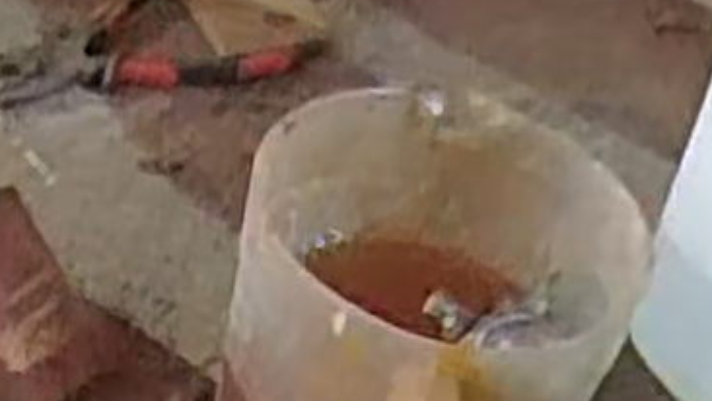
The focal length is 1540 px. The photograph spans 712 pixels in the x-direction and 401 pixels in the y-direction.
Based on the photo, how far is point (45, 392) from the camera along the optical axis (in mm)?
679

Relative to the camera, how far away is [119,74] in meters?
0.89

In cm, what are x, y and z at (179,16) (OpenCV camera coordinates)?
(-10.7, -11.2, 93.3)

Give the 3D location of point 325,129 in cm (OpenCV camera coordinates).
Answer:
(-1.1, -2.6, 57.9)

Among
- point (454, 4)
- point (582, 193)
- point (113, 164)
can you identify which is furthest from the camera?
point (454, 4)

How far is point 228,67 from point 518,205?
370mm

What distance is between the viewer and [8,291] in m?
0.71

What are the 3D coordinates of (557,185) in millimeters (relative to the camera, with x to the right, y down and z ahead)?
(73, -5, 581)

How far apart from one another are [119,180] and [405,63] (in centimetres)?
23.4

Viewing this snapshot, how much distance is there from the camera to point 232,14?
0.95 metres

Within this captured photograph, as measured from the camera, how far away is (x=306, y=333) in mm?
497

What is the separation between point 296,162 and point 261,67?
377 mm

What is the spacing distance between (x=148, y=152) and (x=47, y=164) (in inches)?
2.47

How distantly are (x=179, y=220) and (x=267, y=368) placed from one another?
31.9cm

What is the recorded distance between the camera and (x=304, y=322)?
49.4cm

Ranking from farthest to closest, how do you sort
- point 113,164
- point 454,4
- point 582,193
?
point 454,4
point 113,164
point 582,193

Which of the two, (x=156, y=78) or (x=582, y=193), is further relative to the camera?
(x=156, y=78)

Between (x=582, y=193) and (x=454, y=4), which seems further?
(x=454, y=4)

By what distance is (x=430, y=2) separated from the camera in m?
1.02

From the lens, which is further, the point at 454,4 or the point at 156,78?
the point at 454,4

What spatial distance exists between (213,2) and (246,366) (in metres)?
0.46

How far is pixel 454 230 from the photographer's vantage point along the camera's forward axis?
0.61 metres

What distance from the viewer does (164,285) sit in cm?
78.2
